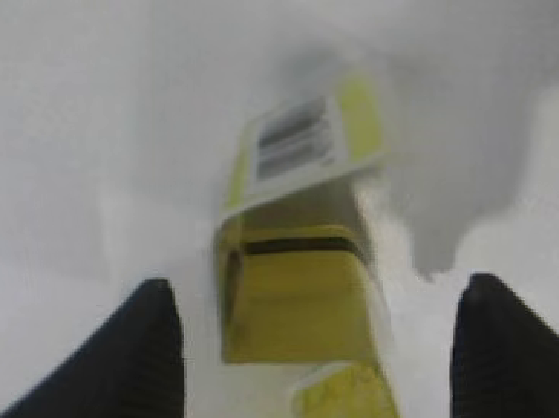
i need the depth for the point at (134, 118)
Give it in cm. 12.6 centimeters
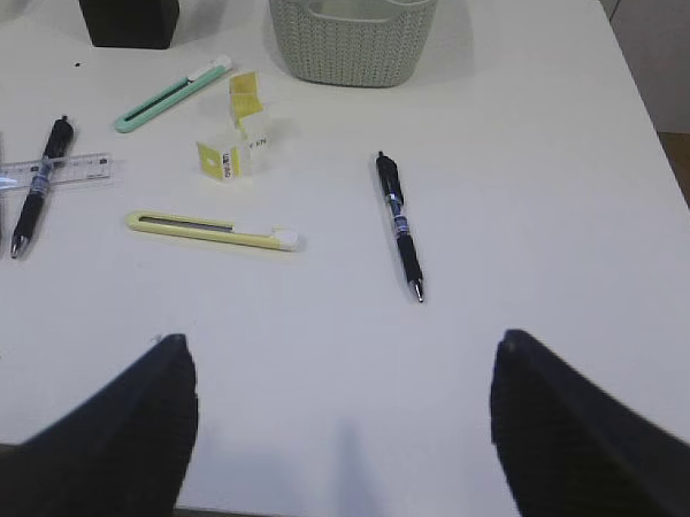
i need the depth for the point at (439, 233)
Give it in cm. 42.8 centimeters
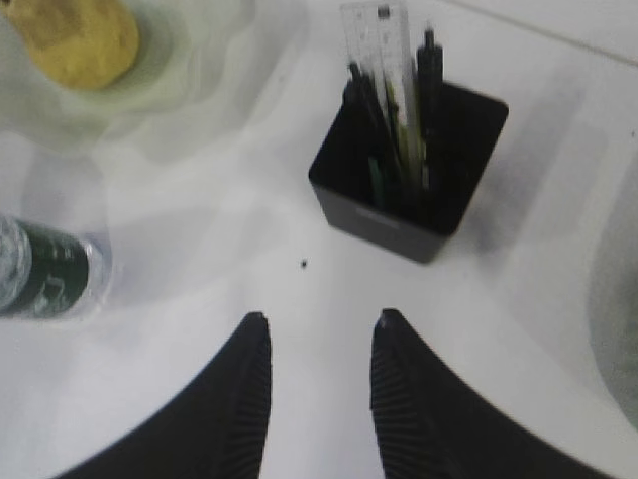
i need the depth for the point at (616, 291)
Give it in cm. 30.1 centimeters
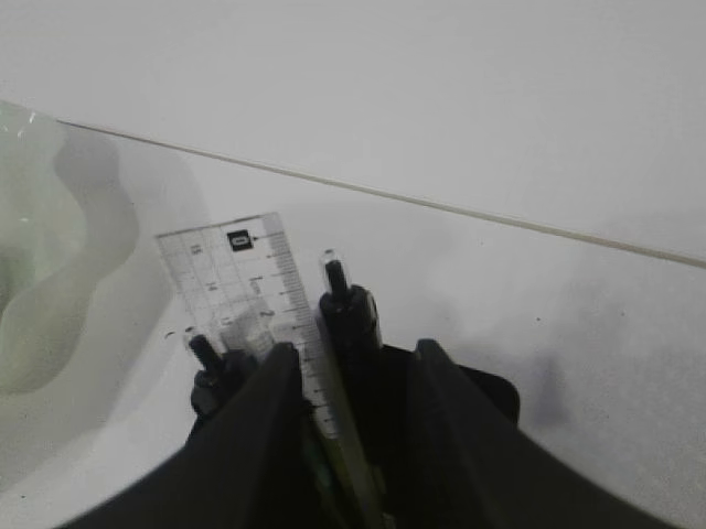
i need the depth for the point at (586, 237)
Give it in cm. 26.2 centimeters
